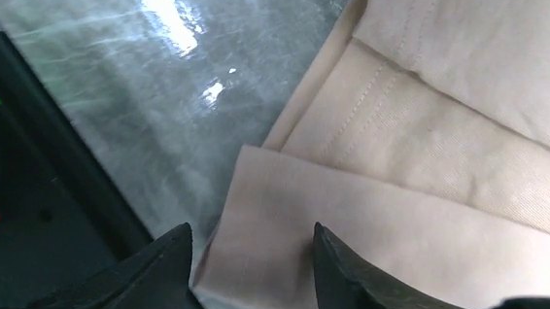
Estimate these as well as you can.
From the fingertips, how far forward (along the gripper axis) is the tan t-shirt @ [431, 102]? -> 1.3in
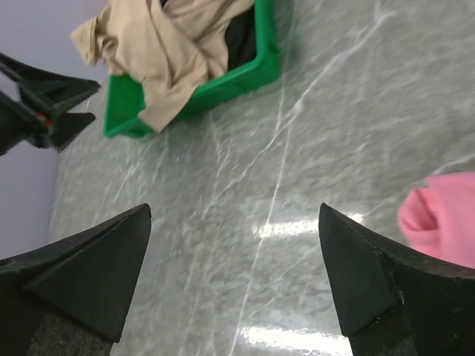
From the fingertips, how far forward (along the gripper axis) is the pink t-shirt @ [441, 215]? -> 1.4in
